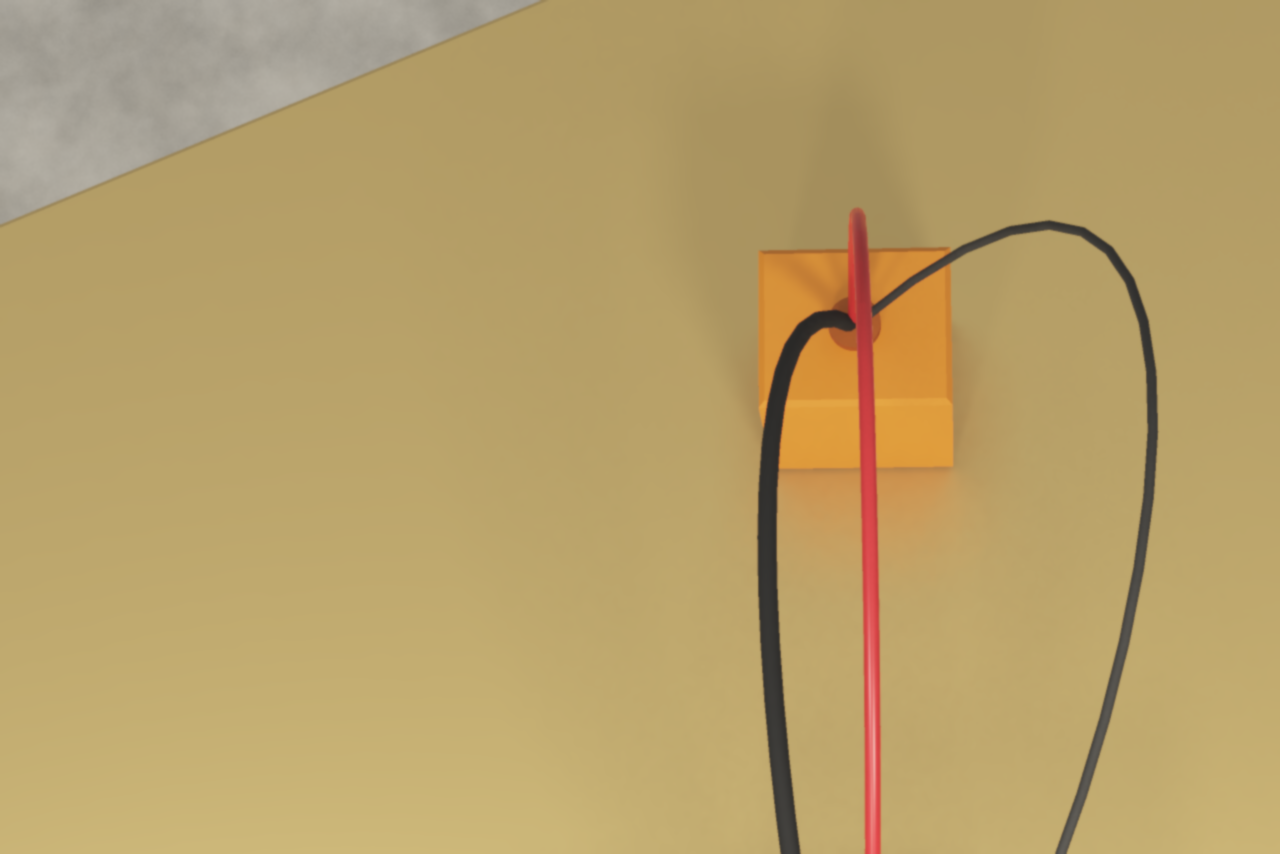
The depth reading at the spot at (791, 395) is 1.2 m.
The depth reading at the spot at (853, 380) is 1.2 m.
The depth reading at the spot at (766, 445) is 1.1 m.
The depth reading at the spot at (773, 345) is 1.2 m.
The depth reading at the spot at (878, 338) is 1.2 m.
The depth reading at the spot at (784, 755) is 1.1 m.
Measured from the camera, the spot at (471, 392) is 1.3 m away.
